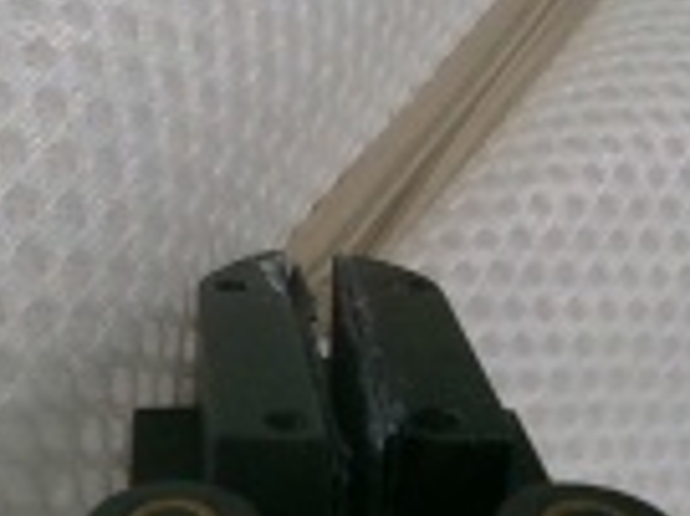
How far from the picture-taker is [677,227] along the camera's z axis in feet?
0.44

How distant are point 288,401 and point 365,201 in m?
0.05

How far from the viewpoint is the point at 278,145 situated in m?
0.12

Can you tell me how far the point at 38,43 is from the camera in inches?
3.77

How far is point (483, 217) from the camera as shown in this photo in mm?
129

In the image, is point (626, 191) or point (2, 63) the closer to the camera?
point (2, 63)

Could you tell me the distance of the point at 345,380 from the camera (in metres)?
0.09

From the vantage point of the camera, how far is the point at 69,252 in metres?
0.10

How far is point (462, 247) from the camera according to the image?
12.6 cm

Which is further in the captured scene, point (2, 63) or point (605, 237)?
point (605, 237)

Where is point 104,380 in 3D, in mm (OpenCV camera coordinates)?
(-22, 11, 100)

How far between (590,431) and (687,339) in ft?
0.06

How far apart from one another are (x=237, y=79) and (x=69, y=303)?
3.2 centimetres

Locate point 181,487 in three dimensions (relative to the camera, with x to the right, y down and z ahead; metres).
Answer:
(-0.011, 0.015, 0.073)

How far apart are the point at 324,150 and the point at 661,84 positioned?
50mm

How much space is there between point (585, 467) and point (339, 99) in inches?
1.92

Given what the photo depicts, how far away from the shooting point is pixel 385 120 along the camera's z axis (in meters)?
0.14

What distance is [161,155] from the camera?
0.338ft

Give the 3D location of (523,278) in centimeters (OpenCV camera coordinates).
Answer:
(1.9, 0.2, 12.5)

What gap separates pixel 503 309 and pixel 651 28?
0.189 ft
